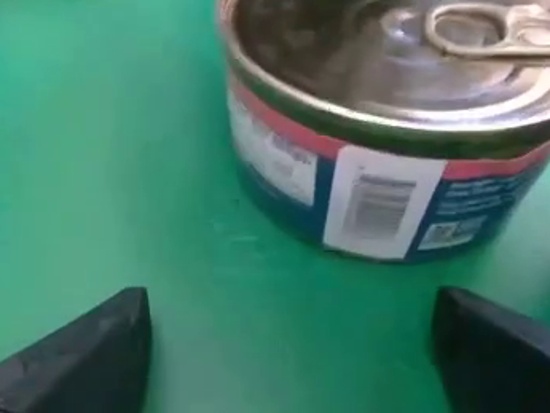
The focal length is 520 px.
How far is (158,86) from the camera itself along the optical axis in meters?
0.165

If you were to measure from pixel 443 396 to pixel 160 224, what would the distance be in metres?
0.075

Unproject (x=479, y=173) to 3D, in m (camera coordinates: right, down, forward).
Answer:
(0.039, -0.006, 0.101)

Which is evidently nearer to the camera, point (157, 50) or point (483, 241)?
point (483, 241)

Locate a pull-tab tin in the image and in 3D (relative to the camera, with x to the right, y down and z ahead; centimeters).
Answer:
[415,91], at (2.6, -2.2, 9.9)

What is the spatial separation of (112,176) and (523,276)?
4.17 inches

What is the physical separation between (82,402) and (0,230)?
7.0cm

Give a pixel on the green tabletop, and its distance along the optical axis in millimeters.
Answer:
[48,139], 146 millimeters

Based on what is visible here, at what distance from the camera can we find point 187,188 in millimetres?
137

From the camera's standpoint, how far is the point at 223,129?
153 mm

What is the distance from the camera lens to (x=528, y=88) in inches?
3.98

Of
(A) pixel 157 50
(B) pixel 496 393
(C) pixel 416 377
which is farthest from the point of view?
(A) pixel 157 50

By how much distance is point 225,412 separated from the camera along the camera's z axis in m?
0.099

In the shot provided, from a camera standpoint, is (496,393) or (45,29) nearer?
(496,393)

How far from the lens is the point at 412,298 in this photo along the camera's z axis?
0.119 metres

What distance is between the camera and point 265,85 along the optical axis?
10.1 centimetres

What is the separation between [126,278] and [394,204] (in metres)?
0.062

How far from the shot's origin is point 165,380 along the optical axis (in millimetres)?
103

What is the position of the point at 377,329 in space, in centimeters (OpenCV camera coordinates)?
(2.2, 2.7, 11.3)
